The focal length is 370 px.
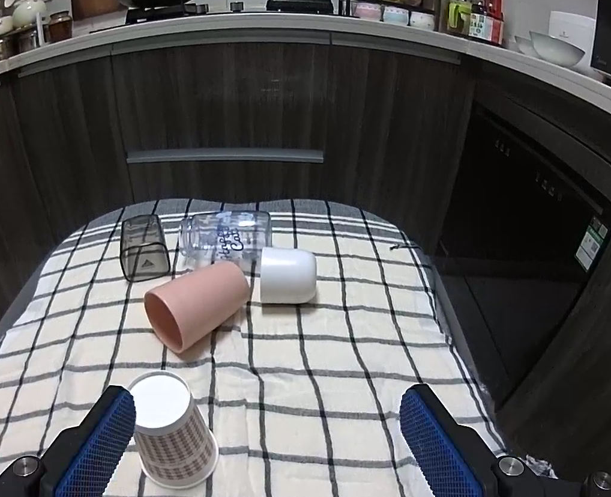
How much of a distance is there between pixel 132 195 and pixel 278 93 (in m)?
0.55

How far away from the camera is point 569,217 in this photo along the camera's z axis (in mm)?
527

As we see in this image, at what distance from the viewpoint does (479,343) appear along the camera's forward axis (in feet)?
2.75

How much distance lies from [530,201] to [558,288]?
18.8cm

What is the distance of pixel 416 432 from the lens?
3.71 inches

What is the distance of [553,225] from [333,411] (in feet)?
1.77

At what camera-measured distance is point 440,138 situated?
3.215ft

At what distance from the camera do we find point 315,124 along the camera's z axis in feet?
3.18

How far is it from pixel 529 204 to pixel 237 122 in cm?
74.6

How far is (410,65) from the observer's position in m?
0.86

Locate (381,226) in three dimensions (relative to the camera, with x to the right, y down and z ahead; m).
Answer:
(0.126, -0.037, 0.608)

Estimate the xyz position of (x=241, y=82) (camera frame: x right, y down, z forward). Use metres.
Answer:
(-0.156, -0.439, 0.890)

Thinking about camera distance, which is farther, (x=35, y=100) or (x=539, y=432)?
(x=35, y=100)

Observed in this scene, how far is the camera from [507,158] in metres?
0.73

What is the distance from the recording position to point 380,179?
41.82 inches

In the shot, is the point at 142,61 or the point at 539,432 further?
the point at 142,61

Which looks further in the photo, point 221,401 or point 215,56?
point 215,56

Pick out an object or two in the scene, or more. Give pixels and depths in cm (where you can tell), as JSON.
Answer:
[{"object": "clear printed glass", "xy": [226, 240]}, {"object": "checked cloth", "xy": [322, 417], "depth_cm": 32.2}, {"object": "dark clear square cup", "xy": [143, 247]}, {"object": "white cup", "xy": [289, 276], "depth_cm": 41.2}, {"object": "checked paper cup", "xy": [173, 435], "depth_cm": 21.5}, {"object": "pink cup", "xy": [196, 310], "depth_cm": 35.4}]
